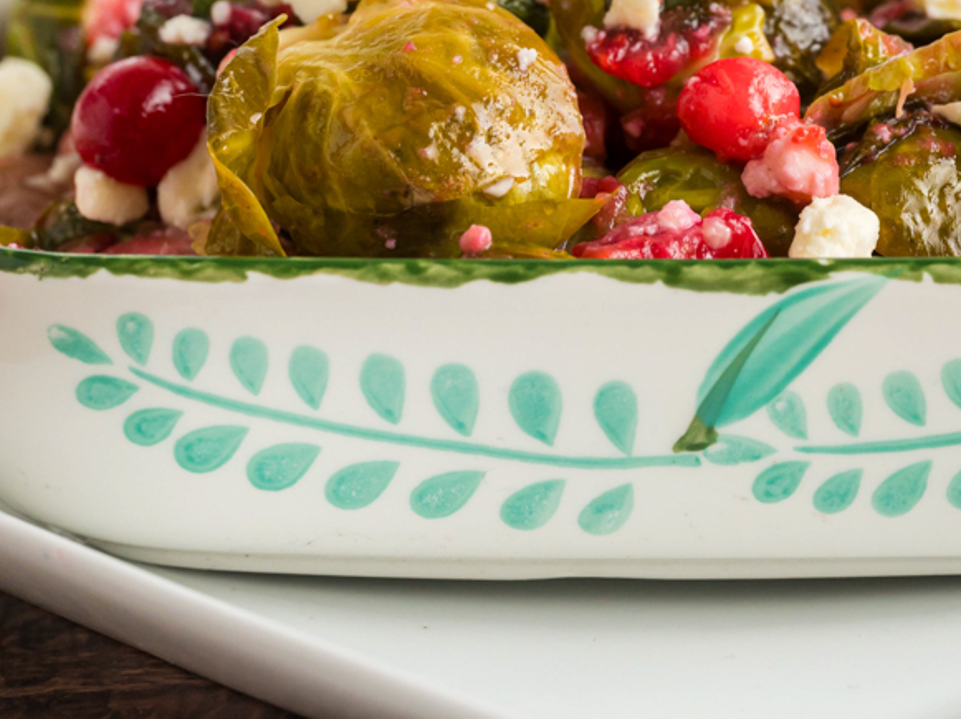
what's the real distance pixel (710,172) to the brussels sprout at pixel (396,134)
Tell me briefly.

Approximately 3.5 centimeters.

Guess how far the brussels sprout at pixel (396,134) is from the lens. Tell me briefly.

33.5 centimeters.

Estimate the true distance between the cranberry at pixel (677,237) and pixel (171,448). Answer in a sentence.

The distance is about 5.7 centimeters.

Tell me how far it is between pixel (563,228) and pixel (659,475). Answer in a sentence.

The distance is about 2.8 centimeters.

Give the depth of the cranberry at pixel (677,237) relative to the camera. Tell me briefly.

Maybe 33.6 centimeters.

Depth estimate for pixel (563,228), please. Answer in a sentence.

The depth is 33.7 centimeters.

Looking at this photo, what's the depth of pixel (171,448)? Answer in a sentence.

Its depth is about 33.3 centimeters.

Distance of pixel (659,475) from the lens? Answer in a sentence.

It's roughly 33.3 centimeters from the lens.

